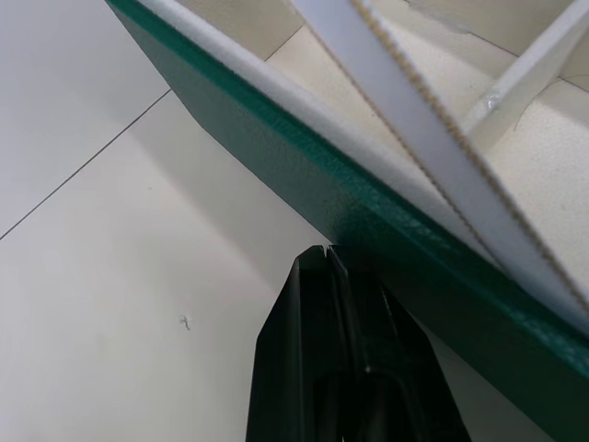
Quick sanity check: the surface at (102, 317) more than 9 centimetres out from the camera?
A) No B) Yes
B

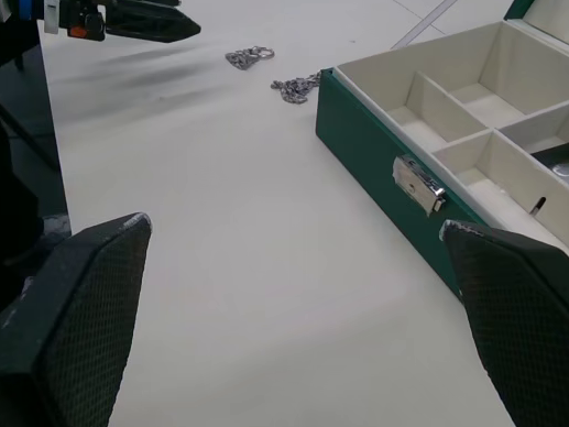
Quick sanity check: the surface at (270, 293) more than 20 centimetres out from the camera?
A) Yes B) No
A

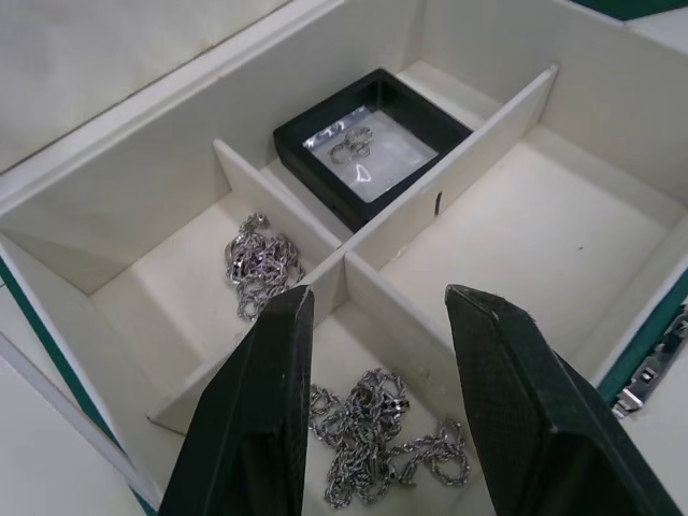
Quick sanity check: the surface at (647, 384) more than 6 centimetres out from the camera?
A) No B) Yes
B

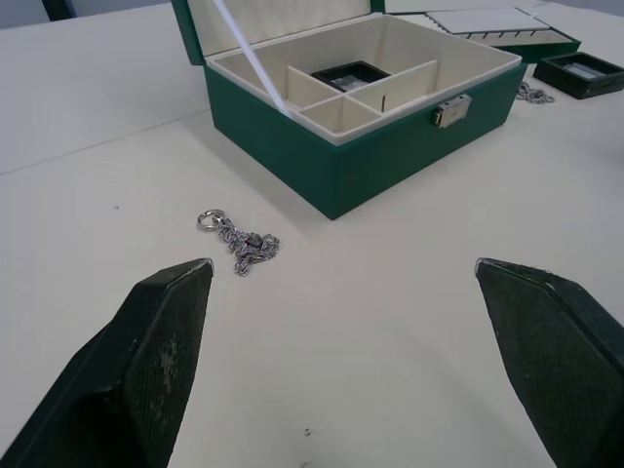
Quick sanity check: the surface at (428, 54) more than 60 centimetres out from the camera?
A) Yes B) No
B

